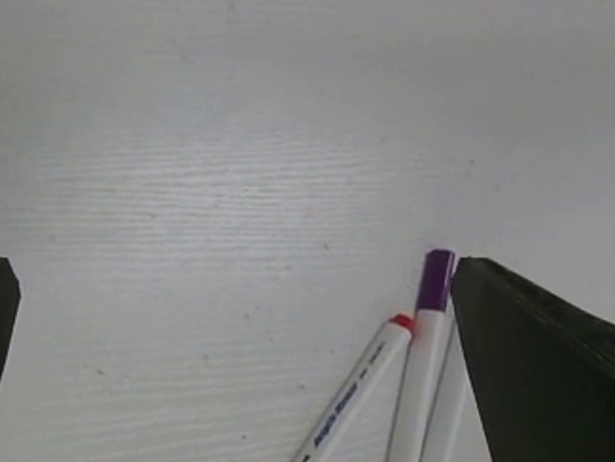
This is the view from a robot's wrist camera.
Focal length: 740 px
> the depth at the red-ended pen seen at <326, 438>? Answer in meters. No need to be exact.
0.32 m.
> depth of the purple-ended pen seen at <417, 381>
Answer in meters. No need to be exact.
0.35 m.
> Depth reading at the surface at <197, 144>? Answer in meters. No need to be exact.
0.33 m.
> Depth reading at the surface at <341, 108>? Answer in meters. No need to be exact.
0.36 m.
